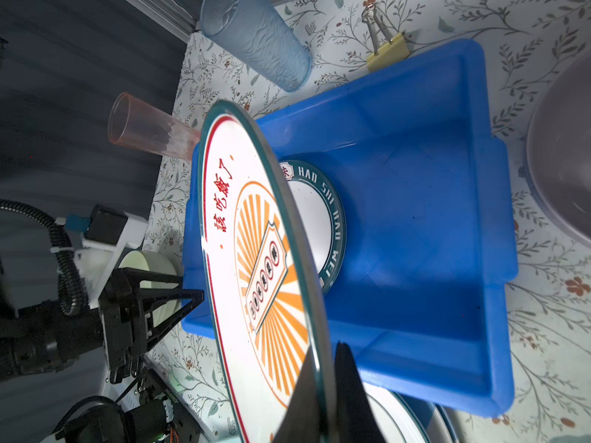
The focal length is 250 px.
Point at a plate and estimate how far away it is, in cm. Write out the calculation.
Location: (317, 199)
Edges: (303, 161), (339, 270)
Span in the image = sqrt((339 - 303)^2 + (270 - 161)^2) = 115 px
Actual span ≈ 14.4 cm
Depth = focal length * actual span / span in the image = 250 * 14.4 / 115 = 31.3 cm
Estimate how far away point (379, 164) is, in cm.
30.8
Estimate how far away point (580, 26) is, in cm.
22.7
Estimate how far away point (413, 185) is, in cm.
28.3
